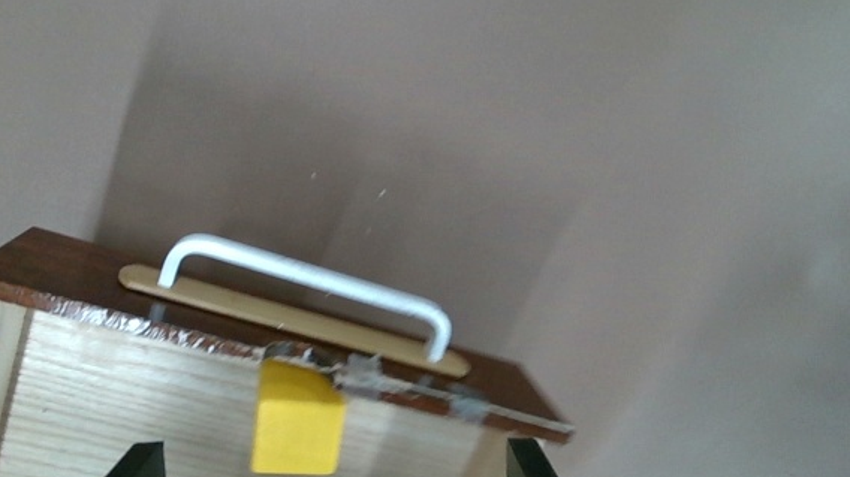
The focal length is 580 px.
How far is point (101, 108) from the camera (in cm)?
40.6
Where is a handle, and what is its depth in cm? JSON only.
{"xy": [319, 281], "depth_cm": 31.8}
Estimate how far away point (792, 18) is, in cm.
44.7
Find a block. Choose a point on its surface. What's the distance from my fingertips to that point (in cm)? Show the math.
Where the fingertips would meet: pixel (336, 449), depth ~ 16.4 cm
Block: pixel (300, 428), depth ~ 32.4 cm
Ahead = object depth - fingertip depth = 32.4 - 16.4 = 16.0 cm
Right of the fingertips ~ -3.1 cm
Down from the fingertips ~ 4.7 cm
Total distance = sqrt(ahead**2 + right**2 + down**2) = sqrt(16.0**2 + (-3.1)**2 + 4.7**2) = 17.0 cm
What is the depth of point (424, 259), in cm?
48.2
